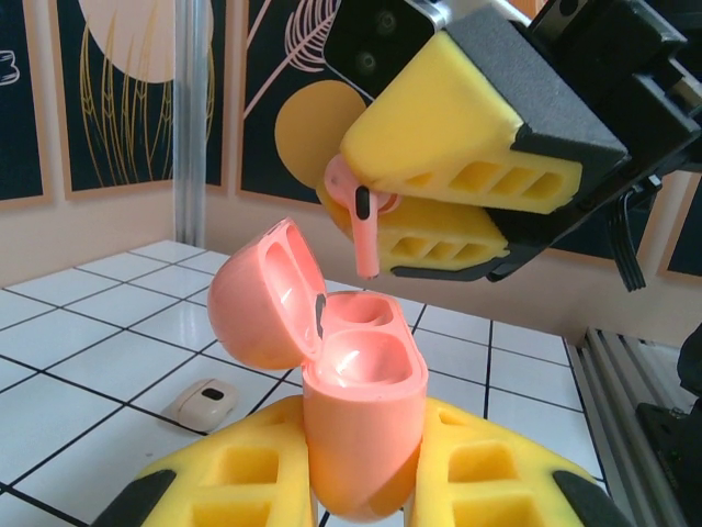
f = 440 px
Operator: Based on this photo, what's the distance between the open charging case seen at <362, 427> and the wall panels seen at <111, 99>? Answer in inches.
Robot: approx 28.8 in
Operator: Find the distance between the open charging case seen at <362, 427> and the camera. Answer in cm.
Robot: Maybe 6.4 cm.
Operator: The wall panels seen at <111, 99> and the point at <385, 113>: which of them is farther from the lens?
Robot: The wall panels seen at <111, 99> is further away.
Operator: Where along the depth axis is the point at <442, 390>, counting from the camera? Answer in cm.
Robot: 45.8 cm or so.
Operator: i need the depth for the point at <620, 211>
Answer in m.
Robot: I'd estimate 0.171 m.
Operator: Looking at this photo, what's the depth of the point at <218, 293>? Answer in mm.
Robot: 72 mm or so.
